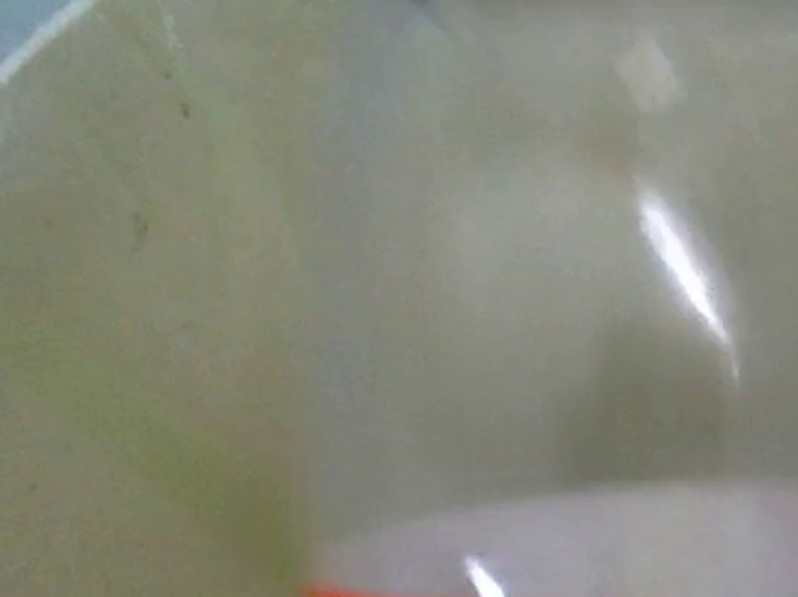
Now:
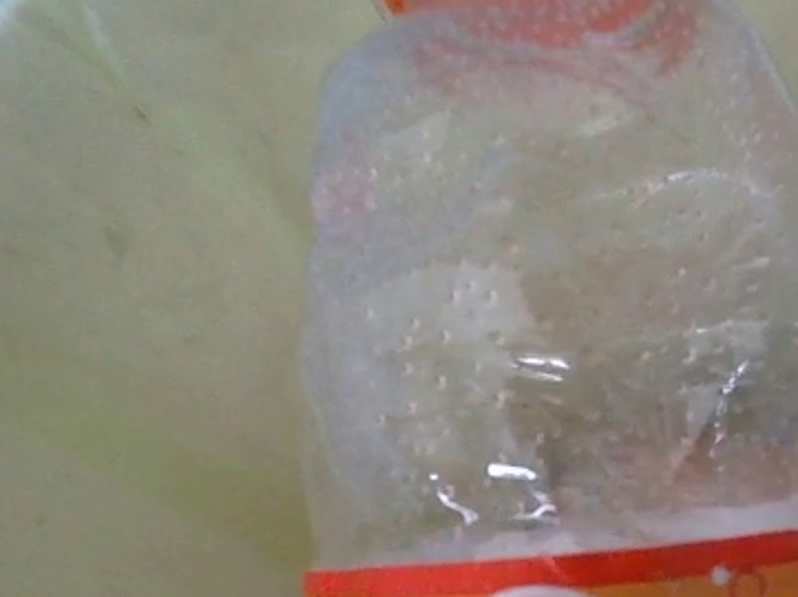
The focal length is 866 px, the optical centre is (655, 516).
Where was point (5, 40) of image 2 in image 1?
[82, 28]
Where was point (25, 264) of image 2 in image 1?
[59, 234]
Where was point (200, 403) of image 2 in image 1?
[188, 386]
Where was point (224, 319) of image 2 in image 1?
[223, 308]
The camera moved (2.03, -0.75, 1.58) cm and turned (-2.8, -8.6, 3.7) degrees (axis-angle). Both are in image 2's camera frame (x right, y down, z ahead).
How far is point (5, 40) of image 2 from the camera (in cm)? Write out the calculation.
In image 1: (82, 28)
Lens distortion: small
Without the rotation = (82, 28) rotated by (2.8, 8.6, -3.7) degrees = (212, 47)
Shift in x = 212 − 5 = 207 px
Pixels from centre = 212 − 655 = -443 px
Depth = (focal length × move right − pixels from centre × move ahead) / shift = (866 × 2.03 − (-443) × 1.58) / 207 = (1757.98 − (-699.94)) / 207 = 2457.92 / 207 = 11.9 cm
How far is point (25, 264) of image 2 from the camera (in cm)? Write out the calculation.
In image 1: (59, 234)
Lens distortion: too large to triangulate
Estimated depth ≈ 13.3 cm
